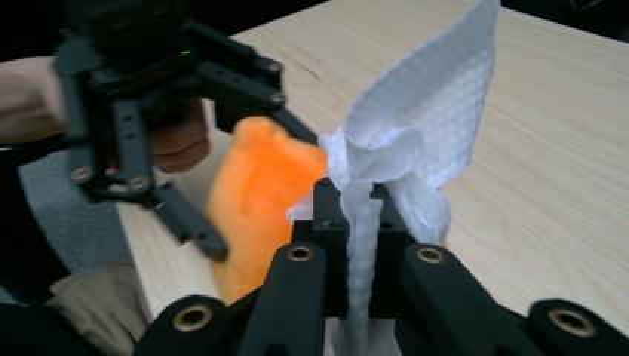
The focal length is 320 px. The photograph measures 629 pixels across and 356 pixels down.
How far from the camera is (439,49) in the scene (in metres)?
0.091

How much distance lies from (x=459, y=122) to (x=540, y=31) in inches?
18.78

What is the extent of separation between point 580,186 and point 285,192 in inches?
10.70

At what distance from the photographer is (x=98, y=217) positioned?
1.117 m

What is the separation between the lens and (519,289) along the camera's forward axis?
0.701 ft

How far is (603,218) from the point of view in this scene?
0.798 ft

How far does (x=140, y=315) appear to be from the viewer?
1.025 feet

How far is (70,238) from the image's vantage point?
106.5cm

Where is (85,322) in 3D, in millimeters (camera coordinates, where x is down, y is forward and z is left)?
(138, 308, 220)

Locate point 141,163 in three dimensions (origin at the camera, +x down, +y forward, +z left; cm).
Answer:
(-0.6, 13.6, 7.3)

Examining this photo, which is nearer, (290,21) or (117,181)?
(117,181)

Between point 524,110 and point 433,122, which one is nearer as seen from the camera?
point 433,122

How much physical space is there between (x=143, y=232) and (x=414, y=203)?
249 millimetres

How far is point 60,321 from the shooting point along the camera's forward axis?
0.303 m

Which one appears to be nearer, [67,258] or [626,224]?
[626,224]

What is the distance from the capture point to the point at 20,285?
1.227 ft

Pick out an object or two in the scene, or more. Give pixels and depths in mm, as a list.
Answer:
- wipe (414,140): 95 mm
- orange plush ball (260,200): 129 mm

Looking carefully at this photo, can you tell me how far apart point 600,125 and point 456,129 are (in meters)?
0.319
